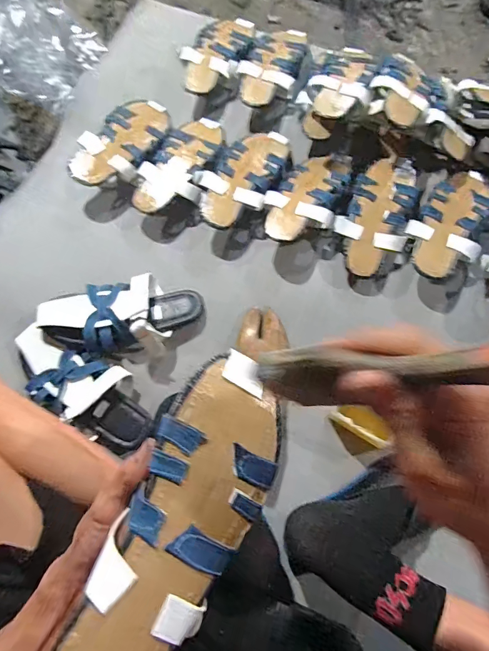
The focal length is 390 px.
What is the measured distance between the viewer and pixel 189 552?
0.26 metres

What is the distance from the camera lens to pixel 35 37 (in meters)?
0.77

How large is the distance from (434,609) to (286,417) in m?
0.29

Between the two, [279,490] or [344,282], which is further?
[344,282]

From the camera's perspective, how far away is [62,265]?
65.7 cm

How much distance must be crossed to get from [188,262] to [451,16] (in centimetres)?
76.3

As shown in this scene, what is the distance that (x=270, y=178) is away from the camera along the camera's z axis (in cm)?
67.4

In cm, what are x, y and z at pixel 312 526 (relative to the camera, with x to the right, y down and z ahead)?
(8.8, 26.0, 50.0)

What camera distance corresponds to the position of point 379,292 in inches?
25.60

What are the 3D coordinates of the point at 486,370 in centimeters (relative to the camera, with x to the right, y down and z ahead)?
(10.7, 2.0, 17.2)

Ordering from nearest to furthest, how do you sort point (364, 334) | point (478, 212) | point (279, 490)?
point (364, 334), point (279, 490), point (478, 212)

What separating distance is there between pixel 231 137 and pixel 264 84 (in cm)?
10.7

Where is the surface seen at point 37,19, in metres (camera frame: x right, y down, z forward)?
(-0.424, -0.628, 0.795)

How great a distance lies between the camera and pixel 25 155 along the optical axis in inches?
29.62

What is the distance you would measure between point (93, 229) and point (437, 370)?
2.056 feet

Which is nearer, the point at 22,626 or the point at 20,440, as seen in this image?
the point at 22,626

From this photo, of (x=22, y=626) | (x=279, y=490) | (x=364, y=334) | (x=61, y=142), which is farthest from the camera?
(x=61, y=142)

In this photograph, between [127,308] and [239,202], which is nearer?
[127,308]

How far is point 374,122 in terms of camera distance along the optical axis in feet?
2.25

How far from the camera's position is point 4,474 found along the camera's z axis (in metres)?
0.39

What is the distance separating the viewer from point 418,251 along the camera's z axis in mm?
645

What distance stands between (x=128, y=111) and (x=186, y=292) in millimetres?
359

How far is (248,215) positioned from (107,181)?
0.822 ft
